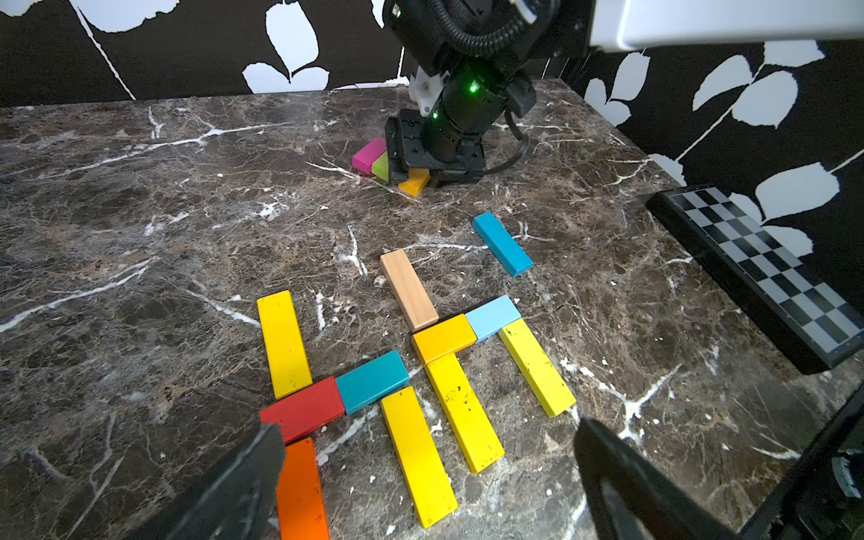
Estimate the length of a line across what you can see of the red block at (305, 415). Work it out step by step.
Real size ≈ 3.1 cm
Edges: (294, 394), (313, 430)
Apparent size = sqrt((313 - 294)^2 + (430 - 394)^2) = 41 px
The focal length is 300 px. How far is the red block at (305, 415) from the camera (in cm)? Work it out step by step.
Depth = focal length * real size / apparent size = 300 * 3.1 / 41 = 22.7 cm
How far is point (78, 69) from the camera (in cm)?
40.6
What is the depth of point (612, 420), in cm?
30.1
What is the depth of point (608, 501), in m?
0.08
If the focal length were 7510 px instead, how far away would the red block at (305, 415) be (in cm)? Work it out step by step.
Depth = focal length * real size / apparent size = 7510 * 3.1 / 41 = 567.8 cm
